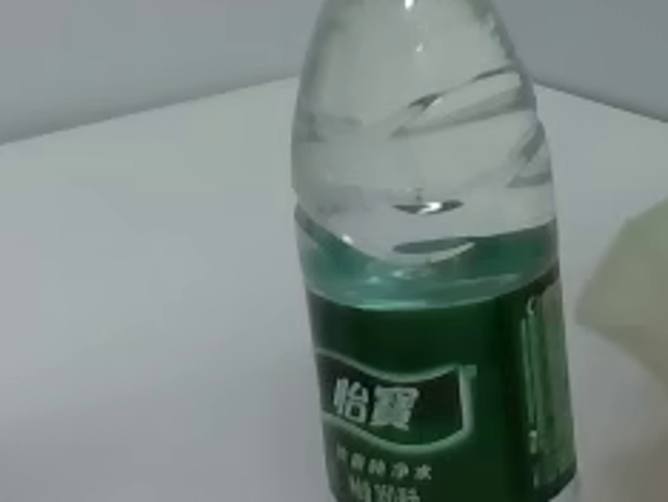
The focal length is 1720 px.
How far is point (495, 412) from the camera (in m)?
0.387
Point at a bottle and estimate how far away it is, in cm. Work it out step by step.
Pixel: (438, 269)
Opposite edges: (299, 249), (555, 225)
Apparent size = √((555 - 299)² + (249 - 225)²) = 257 px
Real size ≈ 5.8 cm
Distance from the camera = focal length · real size / apparent size = 1720 · 5.8 / 257 = 38.8 cm
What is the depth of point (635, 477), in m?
0.467
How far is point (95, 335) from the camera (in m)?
0.609
